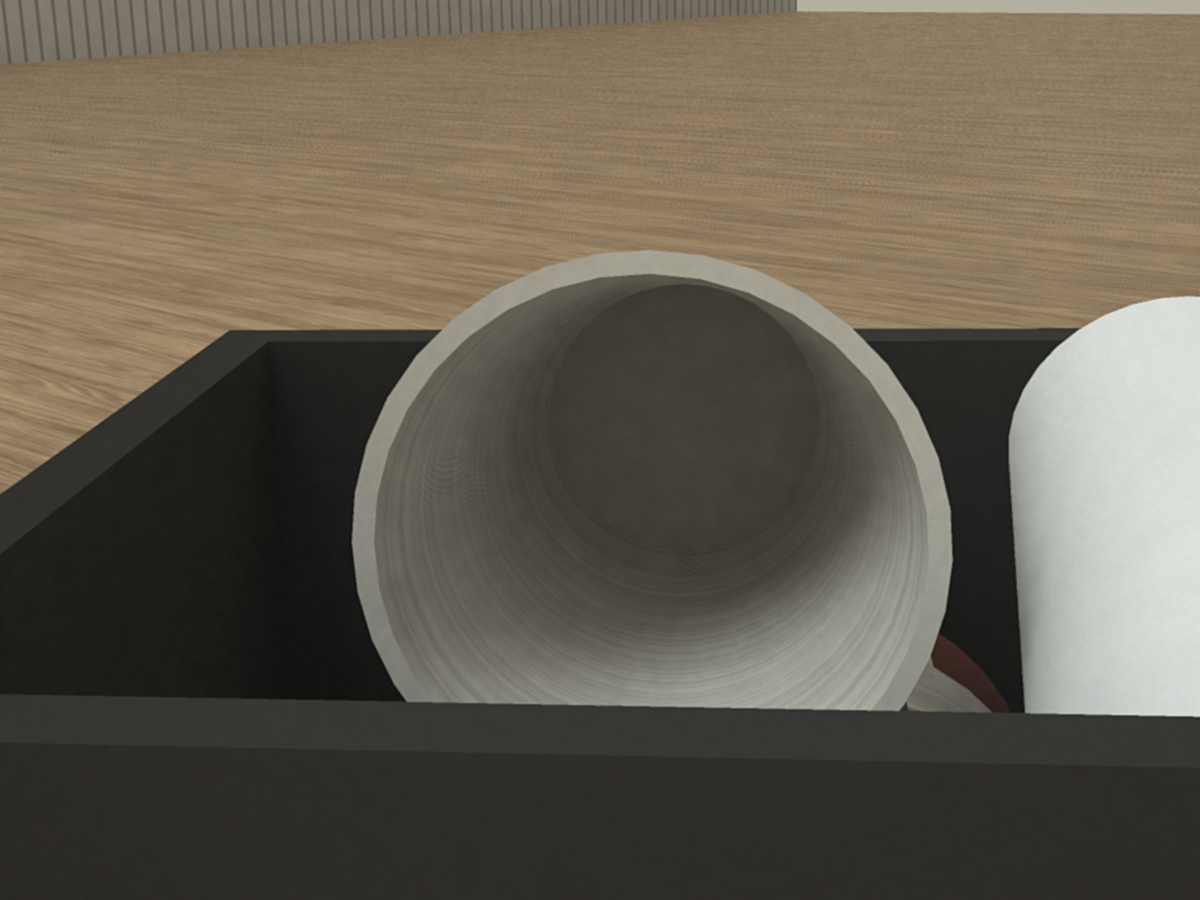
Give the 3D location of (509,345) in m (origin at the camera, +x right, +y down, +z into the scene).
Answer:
(-0.014, -0.016, 0.257)

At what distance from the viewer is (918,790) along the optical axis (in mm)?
168

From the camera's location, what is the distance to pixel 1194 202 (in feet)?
4.375

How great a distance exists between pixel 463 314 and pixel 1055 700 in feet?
0.296

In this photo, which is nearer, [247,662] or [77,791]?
[77,791]

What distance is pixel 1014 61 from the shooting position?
9.751 feet

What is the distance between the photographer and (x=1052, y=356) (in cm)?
28.8

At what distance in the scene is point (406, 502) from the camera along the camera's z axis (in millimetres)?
240

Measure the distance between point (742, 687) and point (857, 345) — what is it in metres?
0.067

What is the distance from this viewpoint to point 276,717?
0.181 m

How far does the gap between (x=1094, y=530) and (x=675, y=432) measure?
9.9 centimetres

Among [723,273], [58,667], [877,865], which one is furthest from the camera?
[58,667]

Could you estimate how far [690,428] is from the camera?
314 millimetres

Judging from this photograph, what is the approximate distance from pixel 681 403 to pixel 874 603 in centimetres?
7.8

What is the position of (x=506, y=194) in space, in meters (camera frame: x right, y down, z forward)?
(-0.080, -0.218, 1.464)

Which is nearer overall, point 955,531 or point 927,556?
point 927,556

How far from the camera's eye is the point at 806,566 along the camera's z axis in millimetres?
285

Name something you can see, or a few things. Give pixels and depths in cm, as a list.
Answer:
- cup (652,500): 31.8 cm
